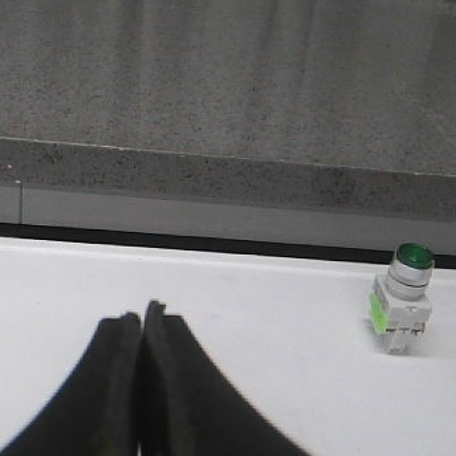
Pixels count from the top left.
1. What's the green-capped white push-button switch's width? Use centimetres.
4.0
